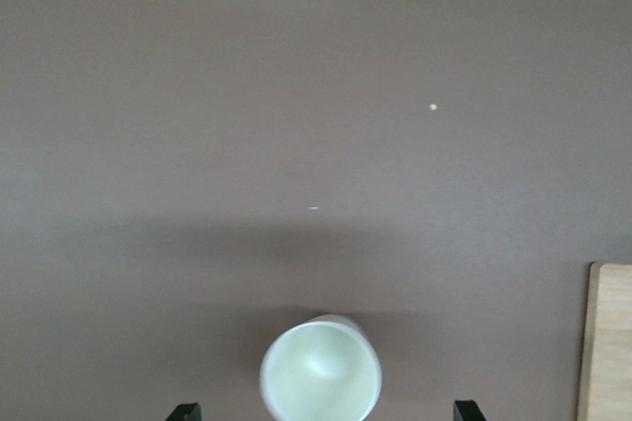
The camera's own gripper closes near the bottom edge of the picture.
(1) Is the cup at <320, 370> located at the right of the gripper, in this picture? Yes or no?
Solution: no
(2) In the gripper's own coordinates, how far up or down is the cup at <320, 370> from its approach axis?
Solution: Down: 5.8 centimetres.
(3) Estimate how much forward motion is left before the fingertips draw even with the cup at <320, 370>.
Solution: Approx. 18.3 centimetres.
